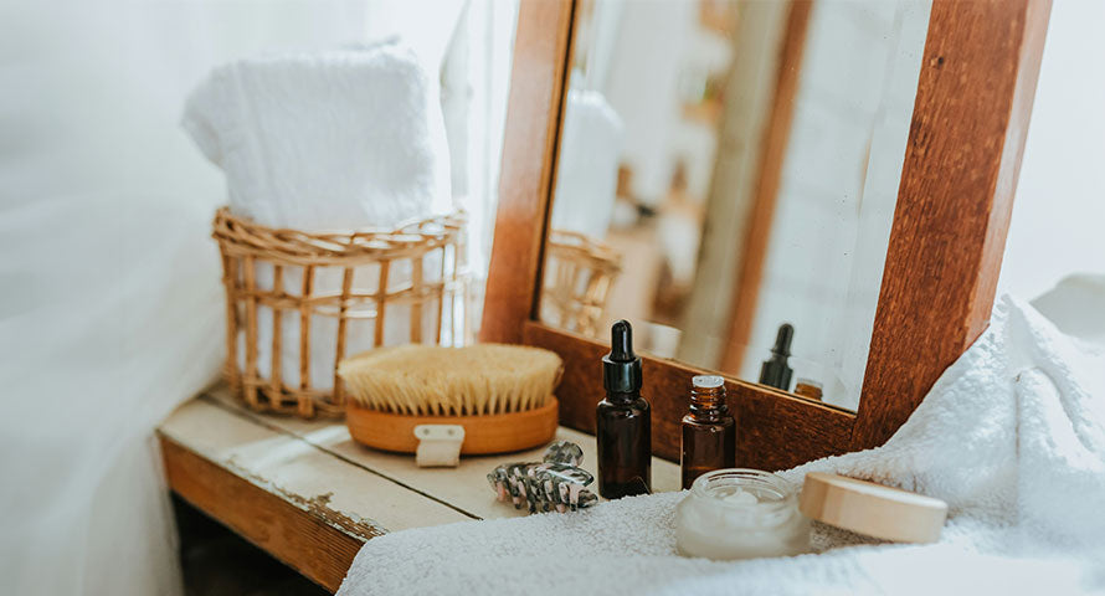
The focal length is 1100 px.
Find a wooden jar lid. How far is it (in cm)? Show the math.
Pixel: (872, 508)
Edge pixels: (802, 493), (942, 524)
Size in pixels = sqrt((942 - 802)^2 + (524 - 493)^2) = 143 px
Physical size: about 7.0 cm
Depth = focal length * physical size / size in pixels = 1100 * 7.0 / 143 = 53.8 cm
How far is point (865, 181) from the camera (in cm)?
65.1
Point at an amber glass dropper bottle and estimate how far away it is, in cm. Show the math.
Pixel: (623, 421)
Edge pixels: (621, 320), (625, 496)
Size in pixels = sqrt((625 - 621)^2 + (496 - 320)^2) = 176 px
Physical size: about 10.3 cm
Depth = focal length * physical size / size in pixels = 1100 * 10.3 / 176 = 64.4 cm
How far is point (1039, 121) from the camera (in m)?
0.609
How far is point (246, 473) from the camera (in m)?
0.719
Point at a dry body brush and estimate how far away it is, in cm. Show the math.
Pixel: (452, 379)
Edge pixels: (345, 381), (559, 376)
Size in pixels = sqrt((559 - 345)^2 + (381 - 376)^2) = 214 px
Physical size: about 14.0 cm
Depth = focal length * physical size / size in pixels = 1100 * 14.0 / 214 = 72.0 cm
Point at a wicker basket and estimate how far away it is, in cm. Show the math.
Pixel: (332, 297)
Edge pixels: (227, 334), (461, 262)
Size in pixels = sqrt((461 - 227)^2 + (334 - 262)^2) = 245 px
Physical size: about 17.6 cm
Depth = focal length * physical size / size in pixels = 1100 * 17.6 / 245 = 79.0 cm
